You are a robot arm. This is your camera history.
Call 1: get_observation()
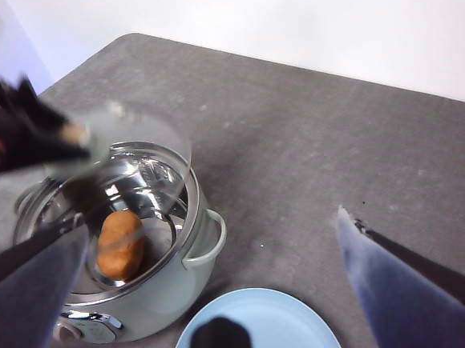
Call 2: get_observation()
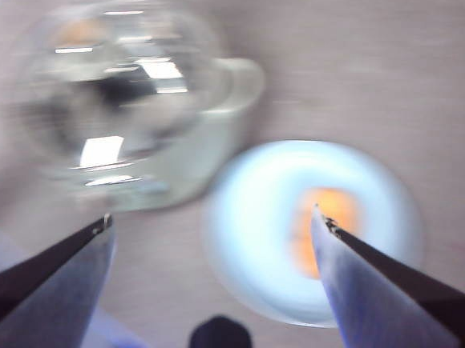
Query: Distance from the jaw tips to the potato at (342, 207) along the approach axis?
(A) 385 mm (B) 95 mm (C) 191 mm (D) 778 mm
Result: C
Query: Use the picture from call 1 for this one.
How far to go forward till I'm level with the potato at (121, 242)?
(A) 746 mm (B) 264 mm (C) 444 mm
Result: B
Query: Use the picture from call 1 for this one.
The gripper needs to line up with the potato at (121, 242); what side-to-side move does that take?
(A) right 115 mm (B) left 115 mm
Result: B
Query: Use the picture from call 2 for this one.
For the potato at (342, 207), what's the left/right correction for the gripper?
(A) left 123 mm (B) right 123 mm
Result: B
